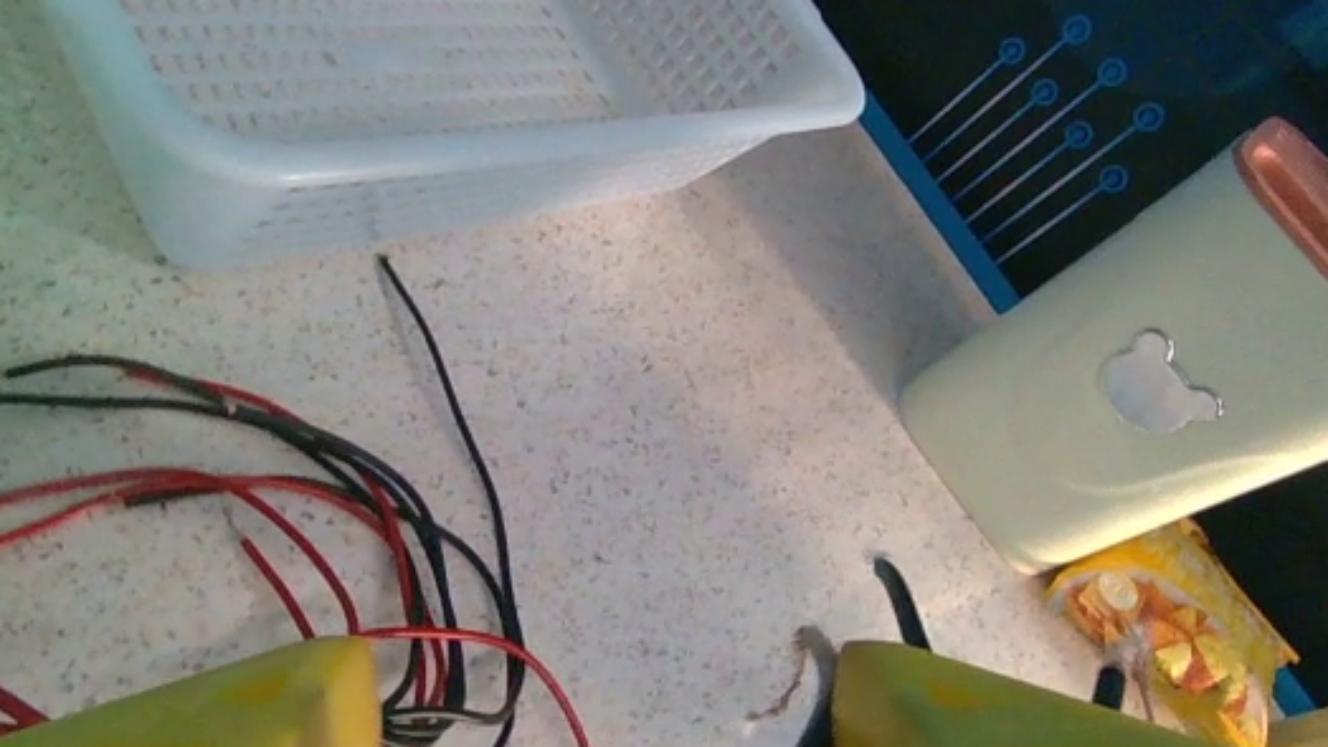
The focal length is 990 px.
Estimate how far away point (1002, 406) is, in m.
0.478
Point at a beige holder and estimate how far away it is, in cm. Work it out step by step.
Pixel: (1146, 386)
Edge pixels: (1089, 256), (1258, 487)
Size in the image = sqrt((1258 - 1089)**2 + (487 - 256)**2) = 286 px
Physical size ~ 12.0 cm
Depth = focal length * physical size / size in the image = 990 * 12.0 / 286 = 41.5 cm
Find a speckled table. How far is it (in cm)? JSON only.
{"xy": [743, 386], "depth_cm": 47.1}
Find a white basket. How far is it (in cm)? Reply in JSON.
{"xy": [541, 145], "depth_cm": 31.6}
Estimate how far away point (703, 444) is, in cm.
43.6
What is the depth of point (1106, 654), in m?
0.493
